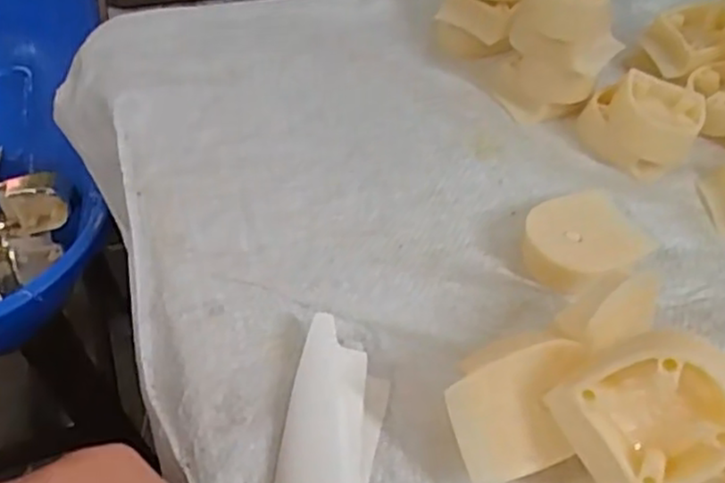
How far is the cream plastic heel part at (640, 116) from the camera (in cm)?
42.3
